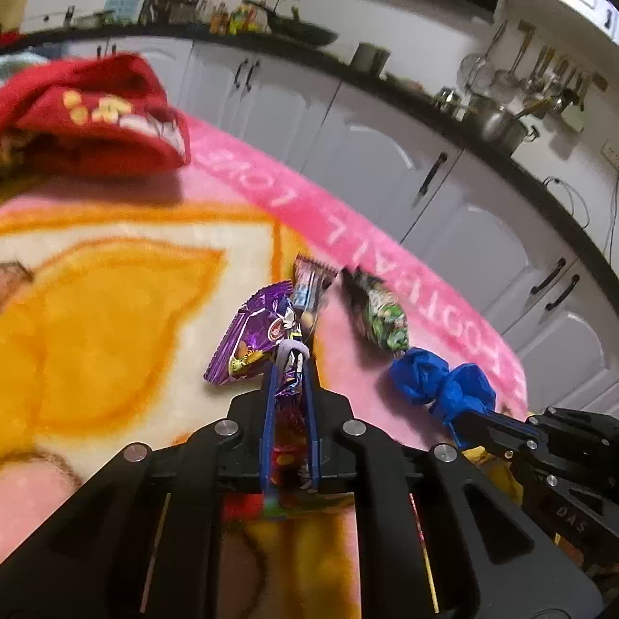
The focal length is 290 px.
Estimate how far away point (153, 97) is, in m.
0.21
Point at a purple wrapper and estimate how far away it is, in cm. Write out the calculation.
Position in the image: (261, 323)
Endpoints: (218, 384), (291, 282)
Size in pixels = √((291 - 218)² + (384 - 282)²) = 125 px
True size ≈ 6.3 cm
Distance from the camera = focal length · true size / size in pixels = 290 · 6.3 / 125 = 14.6 cm
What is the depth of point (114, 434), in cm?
10.5
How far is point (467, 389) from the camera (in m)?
0.15
